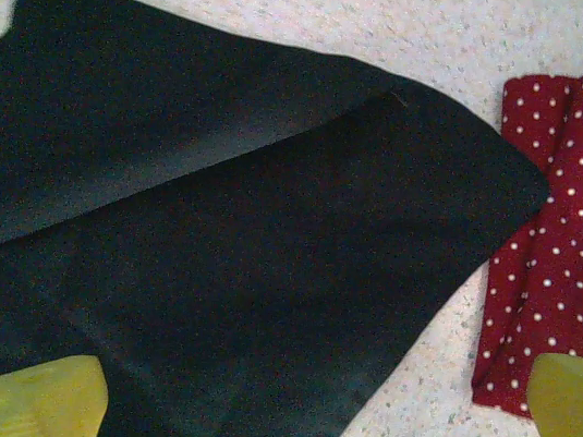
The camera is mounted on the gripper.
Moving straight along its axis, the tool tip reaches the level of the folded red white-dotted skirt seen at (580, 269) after 113 mm.
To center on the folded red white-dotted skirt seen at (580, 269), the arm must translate right.
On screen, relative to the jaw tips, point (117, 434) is lower.
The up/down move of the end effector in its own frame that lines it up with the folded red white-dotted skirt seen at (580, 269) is 45 mm down.
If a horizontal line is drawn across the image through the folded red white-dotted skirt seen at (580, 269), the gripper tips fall below it.
